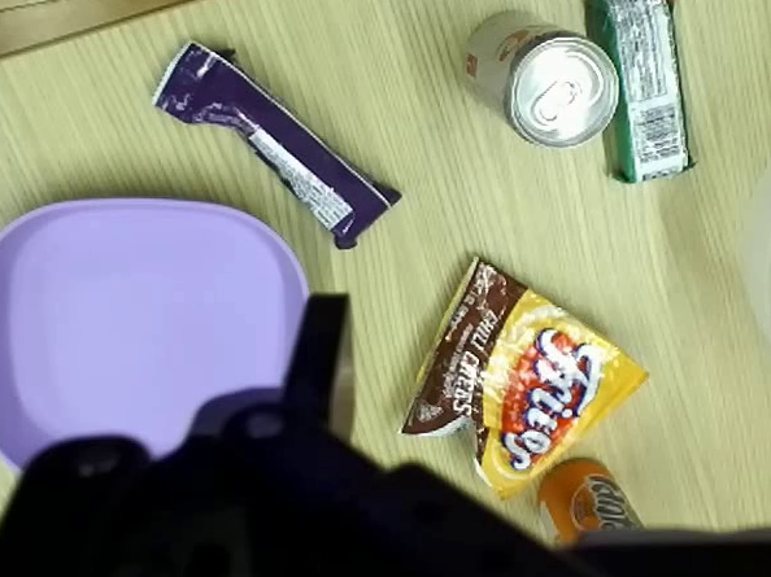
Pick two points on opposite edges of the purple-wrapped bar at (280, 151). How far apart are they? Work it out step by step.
Physical size ≈ 13.9 cm
Edges: (169, 66), (372, 222)
Apparent size = √((372 − 169)² + (222 − 66)²) = 256 px
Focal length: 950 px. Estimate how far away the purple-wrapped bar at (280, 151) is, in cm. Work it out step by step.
Distance from the camera = focal length × physical size ÷ apparent size = 950 × 13.9 ÷ 256 = 51.6 cm
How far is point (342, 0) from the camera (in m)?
0.522
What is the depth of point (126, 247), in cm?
54.2
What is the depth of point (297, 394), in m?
0.125
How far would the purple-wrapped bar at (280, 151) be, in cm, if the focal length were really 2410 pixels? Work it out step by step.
Distance from the camera = focal length × physical size ÷ apparent size = 2410 × 13.9 ÷ 256 = 130.9 cm
